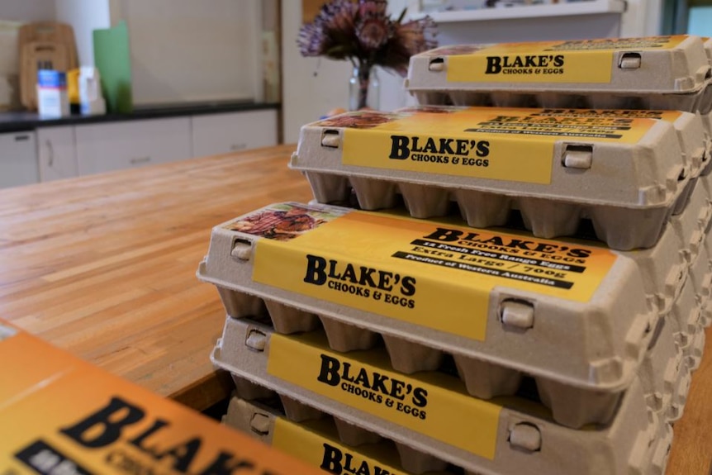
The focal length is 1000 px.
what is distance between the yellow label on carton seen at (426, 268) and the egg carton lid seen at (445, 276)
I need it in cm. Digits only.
1.5
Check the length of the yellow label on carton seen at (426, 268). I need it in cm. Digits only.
21.6
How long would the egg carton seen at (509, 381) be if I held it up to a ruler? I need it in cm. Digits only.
30.2
